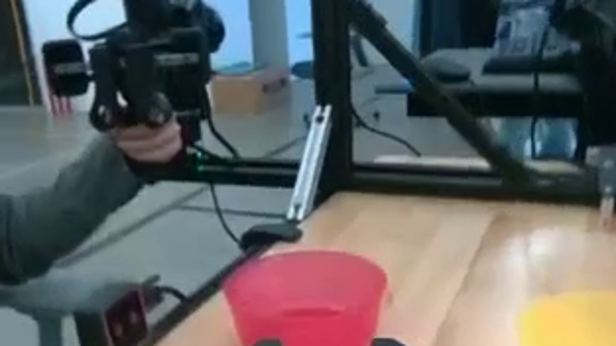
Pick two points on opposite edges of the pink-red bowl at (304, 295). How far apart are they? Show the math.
Actual size ≈ 9.9 cm
Edge pixels: (233, 311), (378, 311)
Apparent size = 378 - 233 = 145 px
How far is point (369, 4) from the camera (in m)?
0.693
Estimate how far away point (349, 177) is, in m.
0.771
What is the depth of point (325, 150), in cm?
76.1
